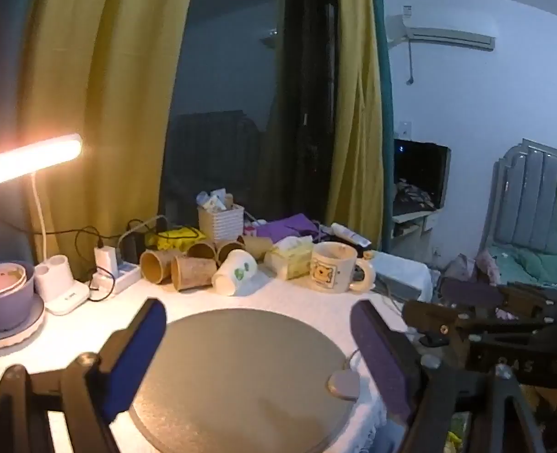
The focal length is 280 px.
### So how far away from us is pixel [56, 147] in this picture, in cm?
It's roughly 28.7 centimeters from the lens.

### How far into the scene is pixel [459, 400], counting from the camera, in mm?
The depth is 65 millimeters.

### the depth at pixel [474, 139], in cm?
173.1 centimeters or so.

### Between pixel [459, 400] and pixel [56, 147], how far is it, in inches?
The distance is about 18.1 inches.

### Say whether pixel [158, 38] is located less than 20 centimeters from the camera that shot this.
No.

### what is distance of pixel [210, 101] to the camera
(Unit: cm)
The depth is 93.9 centimeters.

